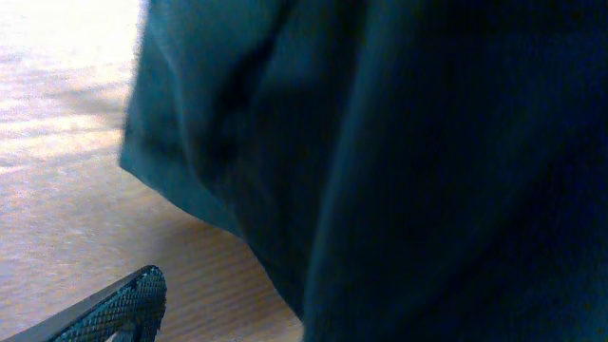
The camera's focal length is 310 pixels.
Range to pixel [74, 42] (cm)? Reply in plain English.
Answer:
From where the picture was taken, pixel [74, 42] is about 23.1 centimetres away.
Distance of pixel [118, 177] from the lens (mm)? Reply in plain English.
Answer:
Pixel [118, 177] has a depth from the camera of 187 millimetres.
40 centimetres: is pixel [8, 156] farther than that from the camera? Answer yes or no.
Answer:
no
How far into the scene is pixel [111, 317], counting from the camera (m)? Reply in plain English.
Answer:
Looking through the camera, pixel [111, 317] is about 0.071 metres away.
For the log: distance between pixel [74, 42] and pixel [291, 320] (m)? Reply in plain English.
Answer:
As the crow flies, pixel [74, 42] to pixel [291, 320] is 0.253 metres.
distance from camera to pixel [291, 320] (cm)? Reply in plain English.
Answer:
The estimated depth of pixel [291, 320] from the camera is 16.8 centimetres.
